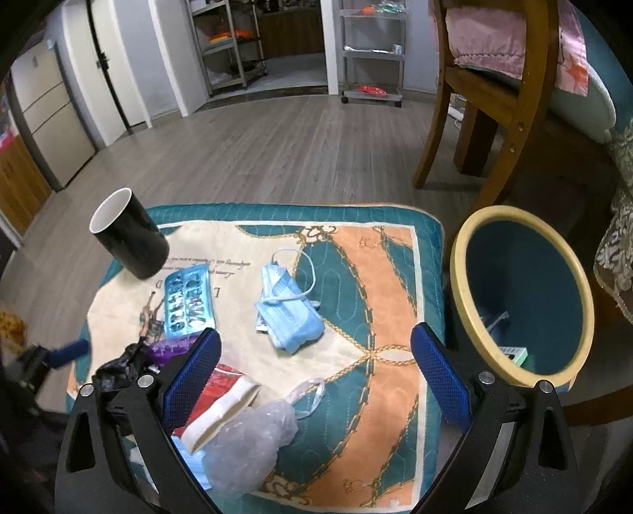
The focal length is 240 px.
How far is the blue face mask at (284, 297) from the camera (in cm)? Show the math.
True size ≈ 8.6 cm
Edges: (279, 266), (295, 351)
Size in pixels = √((295 - 279)² + (351 - 266)²) = 86 px
Depth = focal length · true size / size in pixels = 240 · 8.6 / 86 = 24.0 cm
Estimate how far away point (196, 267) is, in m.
0.295
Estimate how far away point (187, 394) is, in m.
0.071
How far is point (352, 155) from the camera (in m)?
0.825
